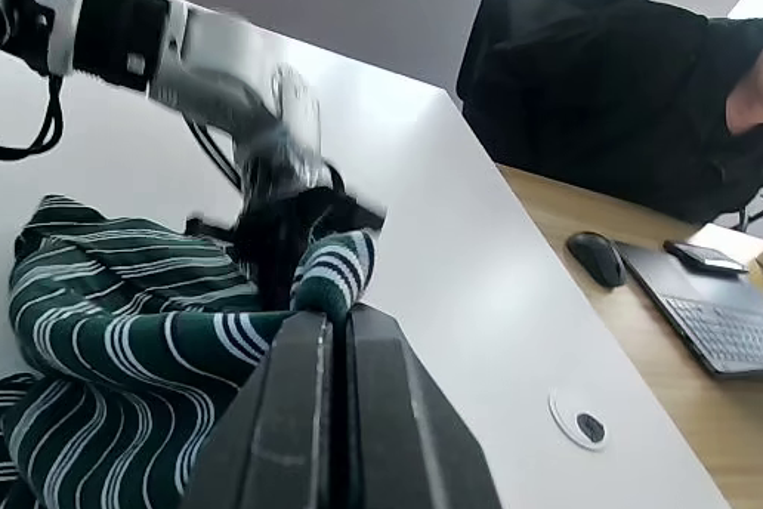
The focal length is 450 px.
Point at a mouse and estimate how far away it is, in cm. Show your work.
Pixel: (599, 259)
Endpoints: (579, 233), (623, 283)
Size in pixels = √((623 − 579)² + (283 − 233)²) = 67 px
Real size ≈ 9.7 cm
Distance from the camera = focal length × real size ÷ size in pixels = 450 × 9.7 ÷ 67 = 65.1 cm
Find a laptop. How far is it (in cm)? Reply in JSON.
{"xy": [729, 323], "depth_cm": 68.0}
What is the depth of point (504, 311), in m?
0.515
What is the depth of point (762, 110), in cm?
75.0
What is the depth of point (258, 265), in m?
0.289
